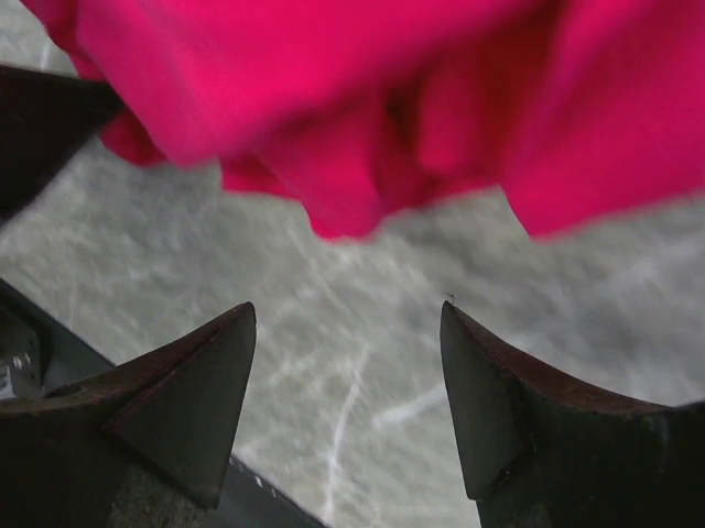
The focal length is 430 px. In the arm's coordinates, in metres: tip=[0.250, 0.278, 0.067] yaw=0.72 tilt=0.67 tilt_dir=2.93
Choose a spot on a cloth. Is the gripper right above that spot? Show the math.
Cloth: pixel (364, 110)
Going straight down, the gripper lands at: (404, 264)
Error right in the image ≈ 0.007 m (measured in the arm's xy plane; from this camera angle, the point appears left of the landing spot)
Error up in the image ≈ 0.067 m
Image right, in the arm's axes = (cos(yaw), sin(yaw)) = (cos(0.72), sin(0.72)) = (0.752, 0.659)
Image up, in the arm's axes = (-sin(yaw), cos(yaw)) = (-0.659, 0.752)
Move = error right × image right + error up × image up = 0.007 × (0.752, 0.659) + 0.067 × (-0.659, 0.752) = (-0.039, 0.055) m
Target = tip + move = (0.250, 0.278) + (-0.039, 0.055) = (0.211, 0.333) m
Distance to move = √((-0.039)² + 0.055²) = 0.067 m
Lined up (within 0.02 m)? 0.067 ≥ 0.02, so no
